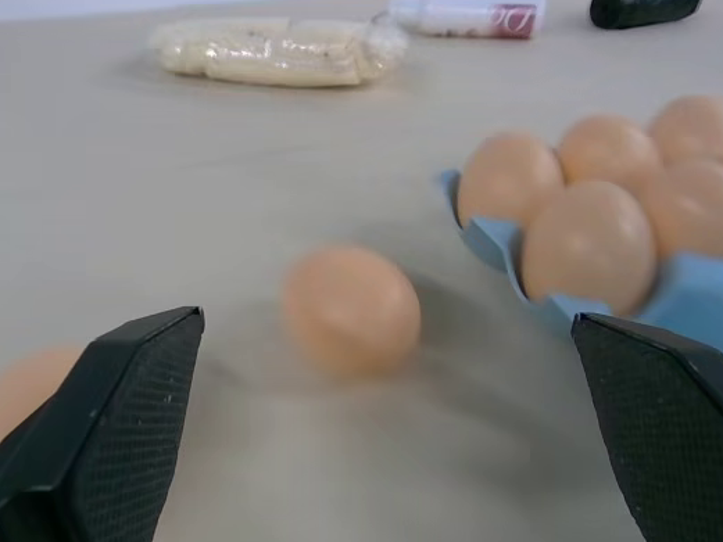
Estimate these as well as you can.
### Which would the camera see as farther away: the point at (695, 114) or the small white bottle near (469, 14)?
I think the small white bottle near (469, 14).

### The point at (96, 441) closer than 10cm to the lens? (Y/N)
Y

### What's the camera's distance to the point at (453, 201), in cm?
It's 21.8cm away.

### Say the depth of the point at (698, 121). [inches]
I'd estimate 8.6in.

